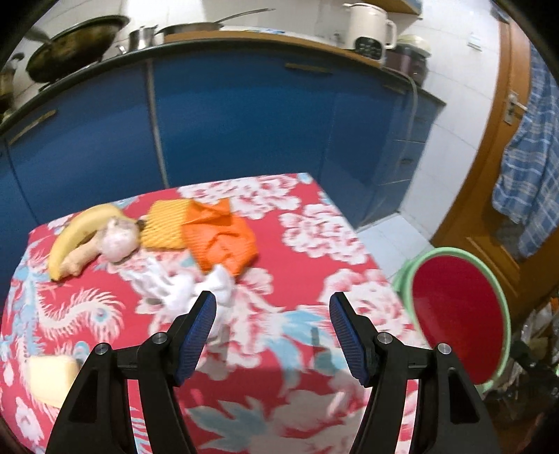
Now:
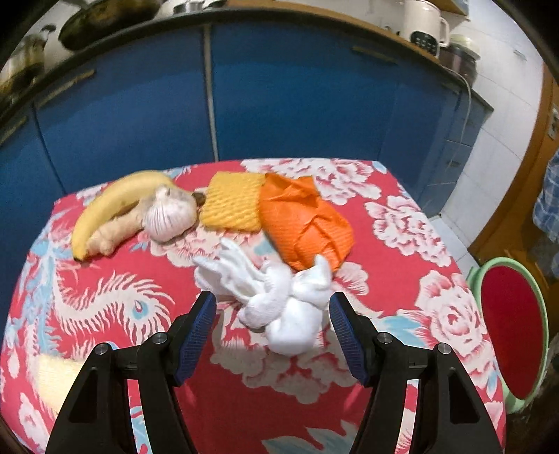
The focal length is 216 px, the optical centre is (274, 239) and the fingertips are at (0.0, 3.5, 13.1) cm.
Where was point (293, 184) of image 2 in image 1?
[207, 208]
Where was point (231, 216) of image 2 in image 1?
[162, 238]
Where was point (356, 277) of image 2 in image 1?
[260, 280]
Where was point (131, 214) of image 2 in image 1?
[92, 242]
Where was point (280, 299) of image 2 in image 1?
[184, 297]
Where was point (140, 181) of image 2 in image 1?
[97, 214]
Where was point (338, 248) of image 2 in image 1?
[236, 257]
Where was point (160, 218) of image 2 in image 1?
[111, 244]
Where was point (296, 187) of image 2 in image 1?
[209, 210]
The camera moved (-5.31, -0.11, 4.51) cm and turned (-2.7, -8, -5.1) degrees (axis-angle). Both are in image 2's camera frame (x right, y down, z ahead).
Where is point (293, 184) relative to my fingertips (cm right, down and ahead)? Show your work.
Match in image 1: (207, 208)
Lens distortion: too large to triangulate
Depth: about 18.3 cm
Right of the camera = (x - centre x) * depth / focal length = (293 - 274) * 18.3 / 216 = 1.6 cm
Down from the camera = (y - centre y) * depth / focal length = (184 - 239) * 18.3 / 216 = -4.7 cm
Offset = (right, down, depth) - fingertips = (1.6, -4.7, 18.3) - (0.0, 3.5, 13.1) = (1.6, -8.2, 5.2) cm
Between the fingers? no
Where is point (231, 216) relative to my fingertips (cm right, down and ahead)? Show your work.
Match in image 1: (162, 238)
Lens distortion: too large to triangulate
Depth: about 18.2 cm
Right of the camera = (x - centre x) * depth / focal length = (231 - 274) * 18.2 / 216 = -3.6 cm
Down from the camera = (y - centre y) * depth / focal length = (216 - 239) * 18.2 / 216 = -1.9 cm
Offset = (right, down, depth) - fingertips = (-3.6, -1.9, 18.2) - (0.0, 3.5, 13.1) = (-3.6, -5.4, 5.1) cm
Between the fingers? no
